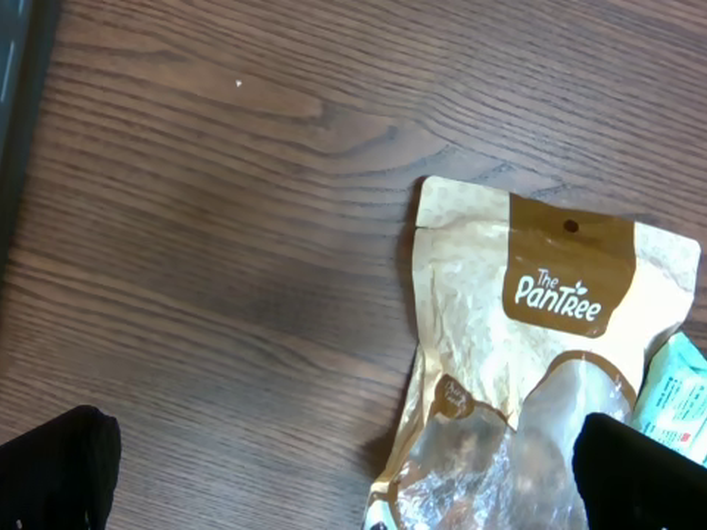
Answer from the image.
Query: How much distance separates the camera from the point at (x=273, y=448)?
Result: 271 mm
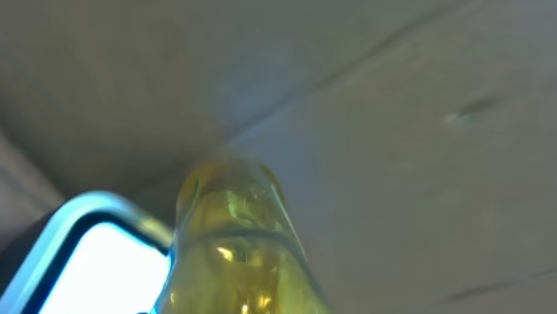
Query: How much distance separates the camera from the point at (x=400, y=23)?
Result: 183 mm
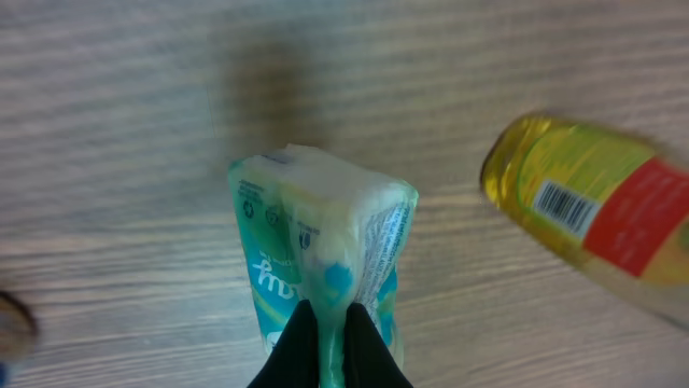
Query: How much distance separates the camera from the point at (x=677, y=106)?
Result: 222 mm
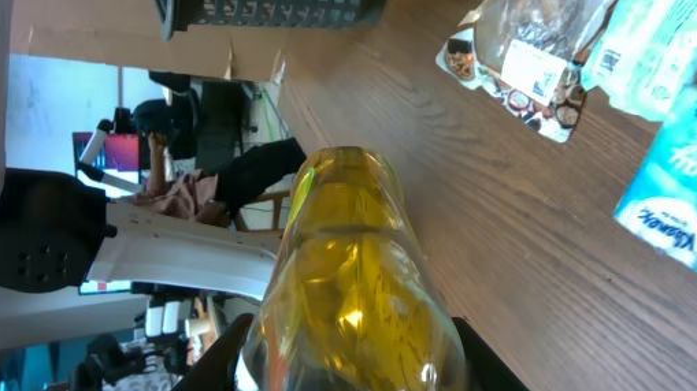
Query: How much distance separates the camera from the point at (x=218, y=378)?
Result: 69 mm
